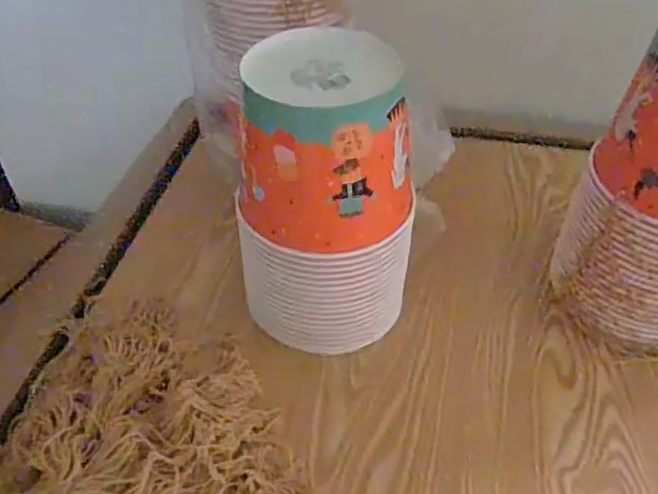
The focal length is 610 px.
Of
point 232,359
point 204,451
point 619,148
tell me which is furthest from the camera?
point 232,359

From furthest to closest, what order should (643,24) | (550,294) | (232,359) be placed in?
(643,24)
(550,294)
(232,359)

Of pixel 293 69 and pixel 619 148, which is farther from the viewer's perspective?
pixel 619 148

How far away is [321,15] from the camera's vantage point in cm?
61.7

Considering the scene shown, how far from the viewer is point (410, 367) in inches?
23.40

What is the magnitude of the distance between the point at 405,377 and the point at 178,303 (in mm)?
254

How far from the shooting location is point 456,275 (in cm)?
68.0

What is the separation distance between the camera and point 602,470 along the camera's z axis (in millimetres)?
522

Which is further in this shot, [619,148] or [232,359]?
[232,359]

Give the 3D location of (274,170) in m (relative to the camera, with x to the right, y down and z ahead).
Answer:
(-0.043, -0.060, 0.480)

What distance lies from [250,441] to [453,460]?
175 mm

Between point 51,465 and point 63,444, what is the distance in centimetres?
1.7

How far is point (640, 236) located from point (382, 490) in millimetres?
308

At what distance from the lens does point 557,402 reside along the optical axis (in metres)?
0.567

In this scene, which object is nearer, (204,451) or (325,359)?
(204,451)

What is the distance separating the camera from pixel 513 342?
2.018ft

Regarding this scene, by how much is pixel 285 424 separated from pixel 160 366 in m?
0.126

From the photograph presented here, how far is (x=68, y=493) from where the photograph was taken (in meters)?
0.441

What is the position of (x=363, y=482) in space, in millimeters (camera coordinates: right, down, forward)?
(29, 196, 512)

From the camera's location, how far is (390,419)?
1.820 feet

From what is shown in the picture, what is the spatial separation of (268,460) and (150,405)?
0.357 feet

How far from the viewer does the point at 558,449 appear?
21.05 inches

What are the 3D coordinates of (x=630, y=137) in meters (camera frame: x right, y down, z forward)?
(0.255, -0.092, 0.516)
